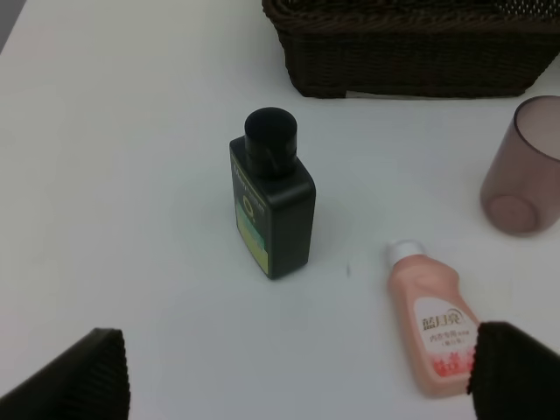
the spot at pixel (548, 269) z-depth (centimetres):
43.5
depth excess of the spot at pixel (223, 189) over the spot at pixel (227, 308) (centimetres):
6.8
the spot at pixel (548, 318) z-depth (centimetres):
40.9
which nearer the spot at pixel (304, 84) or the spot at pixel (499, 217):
spot at pixel (499, 217)
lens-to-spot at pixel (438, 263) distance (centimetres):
40.2
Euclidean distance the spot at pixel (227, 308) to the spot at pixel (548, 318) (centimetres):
24.5
